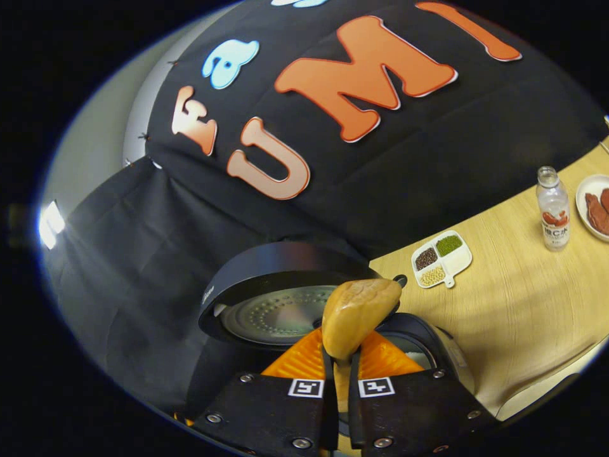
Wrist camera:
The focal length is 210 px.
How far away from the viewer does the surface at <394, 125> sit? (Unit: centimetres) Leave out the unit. 39.3
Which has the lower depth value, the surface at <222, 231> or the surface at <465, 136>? surface at <465, 136>
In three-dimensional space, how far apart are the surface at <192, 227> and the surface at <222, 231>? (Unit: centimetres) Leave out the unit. 17.6
